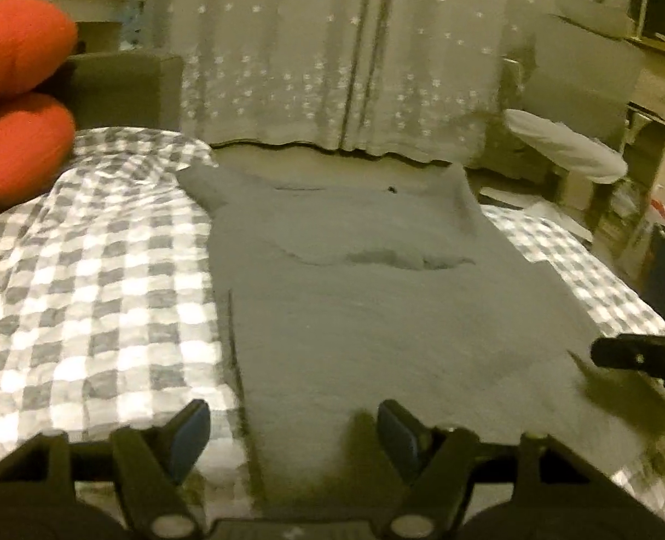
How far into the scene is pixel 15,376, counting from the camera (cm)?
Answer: 15.6 centimeters
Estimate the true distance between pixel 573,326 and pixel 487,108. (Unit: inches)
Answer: 74.3 inches
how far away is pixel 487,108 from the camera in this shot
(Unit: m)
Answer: 1.843 meters
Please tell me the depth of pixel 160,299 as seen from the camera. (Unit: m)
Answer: 0.224 meters
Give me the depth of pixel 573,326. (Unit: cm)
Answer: 27.4 centimeters
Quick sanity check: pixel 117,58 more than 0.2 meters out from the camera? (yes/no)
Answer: yes
